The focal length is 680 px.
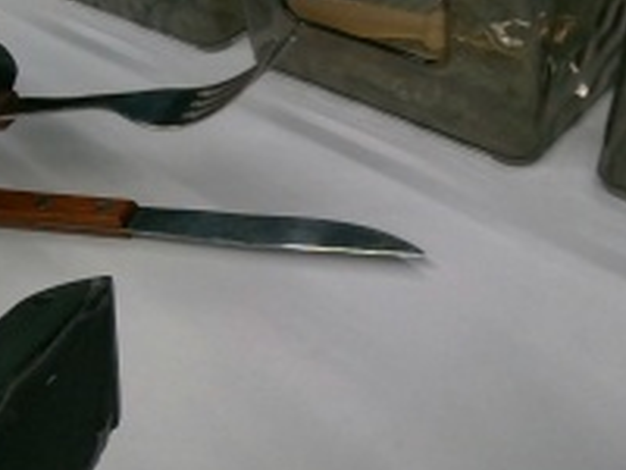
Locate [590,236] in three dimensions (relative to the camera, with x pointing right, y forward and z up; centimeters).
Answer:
(8.9, 21.7, -0.1)

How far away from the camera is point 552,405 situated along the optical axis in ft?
0.578

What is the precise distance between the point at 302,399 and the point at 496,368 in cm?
5.5

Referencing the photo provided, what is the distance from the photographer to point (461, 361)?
0.625 ft

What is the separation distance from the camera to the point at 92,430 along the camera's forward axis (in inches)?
3.22

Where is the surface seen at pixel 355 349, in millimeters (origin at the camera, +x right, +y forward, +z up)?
(13, 199, -34)

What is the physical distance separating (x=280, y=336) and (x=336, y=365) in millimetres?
21

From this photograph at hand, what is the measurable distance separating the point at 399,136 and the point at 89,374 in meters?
0.205

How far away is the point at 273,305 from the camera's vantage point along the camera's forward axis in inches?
8.51

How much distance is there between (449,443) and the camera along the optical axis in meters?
0.173

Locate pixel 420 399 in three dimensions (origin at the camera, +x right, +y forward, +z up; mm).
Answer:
(30, 184, -45)

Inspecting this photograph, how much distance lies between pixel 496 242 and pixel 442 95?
0.062 meters

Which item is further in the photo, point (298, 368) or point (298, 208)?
point (298, 208)

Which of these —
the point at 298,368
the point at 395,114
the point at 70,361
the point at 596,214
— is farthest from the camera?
the point at 395,114

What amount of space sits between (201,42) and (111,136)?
0.242 ft

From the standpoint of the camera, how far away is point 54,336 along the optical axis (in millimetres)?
75

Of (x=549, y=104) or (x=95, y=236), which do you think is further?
(x=95, y=236)

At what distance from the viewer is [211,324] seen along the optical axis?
0.215 meters

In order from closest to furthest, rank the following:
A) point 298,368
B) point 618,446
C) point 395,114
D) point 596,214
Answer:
point 618,446, point 298,368, point 596,214, point 395,114

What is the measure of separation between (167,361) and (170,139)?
118 millimetres

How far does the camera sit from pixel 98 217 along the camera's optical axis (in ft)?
0.819

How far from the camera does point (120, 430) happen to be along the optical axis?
0.192m

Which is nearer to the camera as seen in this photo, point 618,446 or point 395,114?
point 618,446
